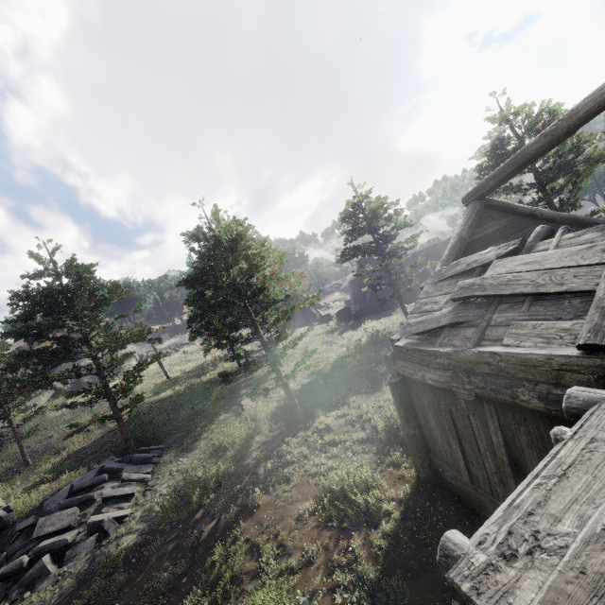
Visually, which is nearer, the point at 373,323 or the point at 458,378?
the point at 458,378

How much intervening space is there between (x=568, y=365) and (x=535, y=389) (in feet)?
1.98

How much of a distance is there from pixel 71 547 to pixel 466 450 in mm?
12752

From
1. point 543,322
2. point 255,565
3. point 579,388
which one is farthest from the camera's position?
point 255,565

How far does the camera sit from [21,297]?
13953 mm

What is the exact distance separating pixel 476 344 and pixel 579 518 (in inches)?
125

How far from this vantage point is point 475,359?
4.83m

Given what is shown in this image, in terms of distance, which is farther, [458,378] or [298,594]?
[298,594]

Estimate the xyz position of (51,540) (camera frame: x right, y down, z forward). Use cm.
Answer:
(-846, 801, 1020)

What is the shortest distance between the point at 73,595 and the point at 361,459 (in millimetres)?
8821

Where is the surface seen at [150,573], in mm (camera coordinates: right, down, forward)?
(-3962, 7072, 7898)

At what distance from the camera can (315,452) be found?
33.8 feet

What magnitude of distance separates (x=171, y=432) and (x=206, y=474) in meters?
6.92

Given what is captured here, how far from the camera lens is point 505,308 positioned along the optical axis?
4.91 m

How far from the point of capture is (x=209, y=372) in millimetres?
27750

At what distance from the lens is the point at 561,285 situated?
4148mm

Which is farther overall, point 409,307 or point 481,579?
point 409,307

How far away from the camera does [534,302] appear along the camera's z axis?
4.47m

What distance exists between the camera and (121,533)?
9.85 meters

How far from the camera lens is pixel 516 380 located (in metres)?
4.13

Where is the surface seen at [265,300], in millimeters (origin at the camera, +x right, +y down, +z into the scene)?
(-1480, -94, 11992)

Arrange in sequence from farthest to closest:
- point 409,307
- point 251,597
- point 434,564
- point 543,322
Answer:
point 409,307 → point 251,597 → point 434,564 → point 543,322

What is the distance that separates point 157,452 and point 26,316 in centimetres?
835
